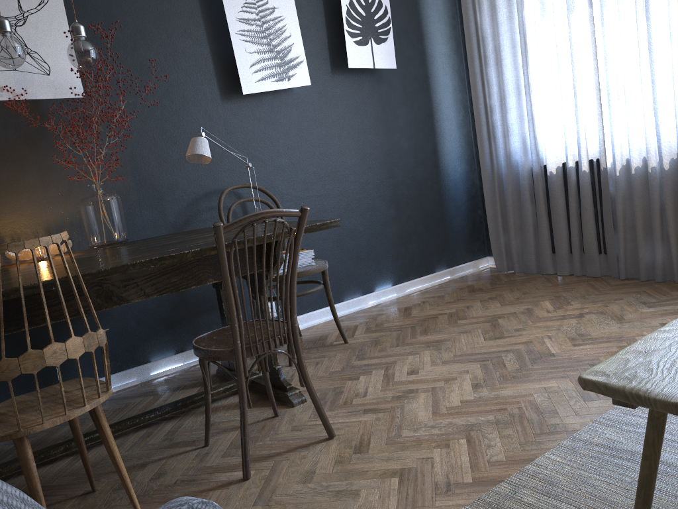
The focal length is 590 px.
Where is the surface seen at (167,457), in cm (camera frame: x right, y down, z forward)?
(-61, 69, 208)

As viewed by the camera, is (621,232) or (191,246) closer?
(191,246)

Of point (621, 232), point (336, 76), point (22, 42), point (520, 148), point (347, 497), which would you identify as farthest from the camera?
point (520, 148)

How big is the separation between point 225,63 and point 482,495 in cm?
264

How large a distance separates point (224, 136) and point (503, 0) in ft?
6.76

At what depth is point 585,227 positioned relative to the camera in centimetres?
369

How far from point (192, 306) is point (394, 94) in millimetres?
2000

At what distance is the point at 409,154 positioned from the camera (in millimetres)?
4116

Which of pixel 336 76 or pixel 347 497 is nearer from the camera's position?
pixel 347 497

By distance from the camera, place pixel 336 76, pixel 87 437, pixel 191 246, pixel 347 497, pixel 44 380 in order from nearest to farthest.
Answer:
pixel 347 497 < pixel 191 246 < pixel 87 437 < pixel 44 380 < pixel 336 76

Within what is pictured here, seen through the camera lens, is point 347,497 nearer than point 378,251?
Yes

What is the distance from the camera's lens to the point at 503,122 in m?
4.04

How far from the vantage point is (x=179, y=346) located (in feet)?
10.4

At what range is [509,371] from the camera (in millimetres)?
2388

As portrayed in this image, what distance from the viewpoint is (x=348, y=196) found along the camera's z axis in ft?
12.5

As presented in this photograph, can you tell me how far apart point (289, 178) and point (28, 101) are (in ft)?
4.68

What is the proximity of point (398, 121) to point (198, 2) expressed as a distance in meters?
1.52

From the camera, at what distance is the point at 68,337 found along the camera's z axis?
2833 mm

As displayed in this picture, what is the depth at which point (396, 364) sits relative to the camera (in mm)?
2689

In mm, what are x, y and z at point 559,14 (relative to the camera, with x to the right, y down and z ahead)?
(1339, -1517, 3571)

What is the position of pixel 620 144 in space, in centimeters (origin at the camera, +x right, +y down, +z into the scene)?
(163, -69, 341)

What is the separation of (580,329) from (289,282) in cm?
158

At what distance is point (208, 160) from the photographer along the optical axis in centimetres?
268
